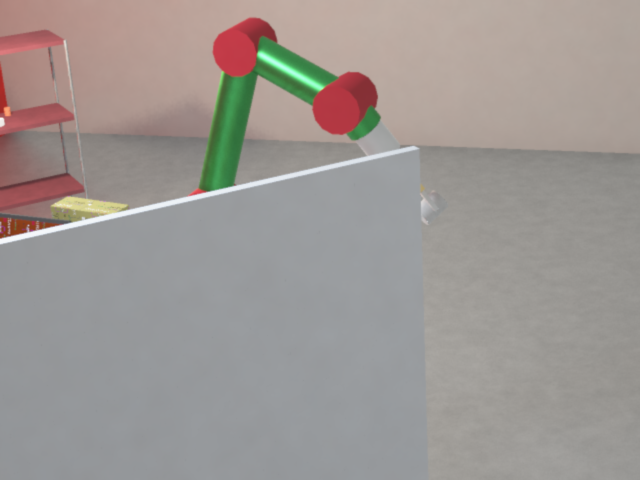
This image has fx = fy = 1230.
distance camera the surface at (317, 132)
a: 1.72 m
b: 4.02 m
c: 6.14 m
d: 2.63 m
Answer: c
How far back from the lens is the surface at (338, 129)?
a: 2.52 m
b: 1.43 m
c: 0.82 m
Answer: a
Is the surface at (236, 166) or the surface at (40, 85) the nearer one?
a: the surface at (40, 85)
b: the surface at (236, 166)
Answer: b
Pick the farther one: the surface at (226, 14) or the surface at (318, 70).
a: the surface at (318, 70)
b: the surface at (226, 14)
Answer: b
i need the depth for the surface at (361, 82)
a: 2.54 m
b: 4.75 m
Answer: a
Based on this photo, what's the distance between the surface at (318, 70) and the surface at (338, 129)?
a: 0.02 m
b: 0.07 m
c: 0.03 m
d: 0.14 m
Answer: d
